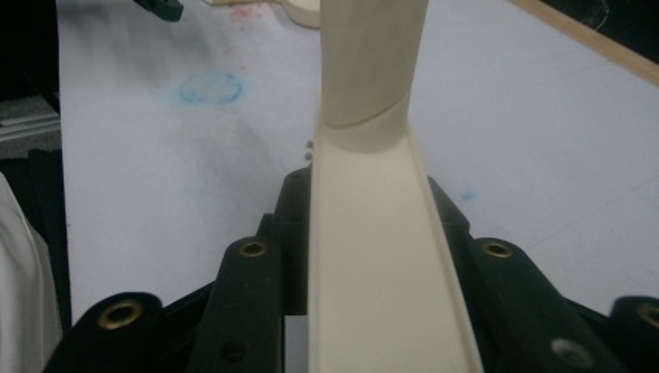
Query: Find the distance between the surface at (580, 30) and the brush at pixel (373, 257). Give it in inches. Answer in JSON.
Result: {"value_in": 20.9}
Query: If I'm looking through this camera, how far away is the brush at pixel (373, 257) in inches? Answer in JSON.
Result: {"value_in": 2.9}
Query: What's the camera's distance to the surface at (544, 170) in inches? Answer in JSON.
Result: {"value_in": 9.6}
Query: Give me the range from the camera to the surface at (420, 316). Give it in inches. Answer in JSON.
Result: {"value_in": 2.5}
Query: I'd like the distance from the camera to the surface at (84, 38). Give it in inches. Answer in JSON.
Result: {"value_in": 11.9}
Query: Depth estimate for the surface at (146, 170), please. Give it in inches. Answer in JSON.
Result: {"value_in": 8.4}
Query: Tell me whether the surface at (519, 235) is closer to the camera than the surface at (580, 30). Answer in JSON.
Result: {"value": true}
